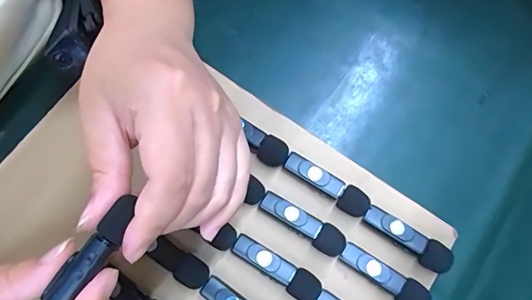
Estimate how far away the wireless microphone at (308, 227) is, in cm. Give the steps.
Edges: (265, 194), (342, 249)
True size parallel to the image plane ≈ 6.6 cm
Size in the image = √((342 − 265)² + (249 − 194)²) = 95 px
Focal length ≈ 420 px
Distance = focal length × true size ÷ size in the image = 420 × 6.6 ÷ 95 = 29.2 cm
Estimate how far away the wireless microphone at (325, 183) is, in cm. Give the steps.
Edges: (286, 159), (367, 210)
True size parallel to the image plane ≈ 6.9 cm
Size in the image = √((367 − 286)² + (210 − 159)²) = 96 px
Distance = focal length × true size ÷ size in the image = 420 × 6.9 ÷ 96 = 30.2 cm
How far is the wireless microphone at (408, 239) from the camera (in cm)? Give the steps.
Edges: (365, 213), (451, 266)
True size parallel to the image plane ≈ 7.0 cm
Size in the image = √((451 − 365)² + (266 − 213)²) = 101 px
Distance = focal length × true size ÷ size in the image = 420 × 7.0 ÷ 101 = 29.1 cm
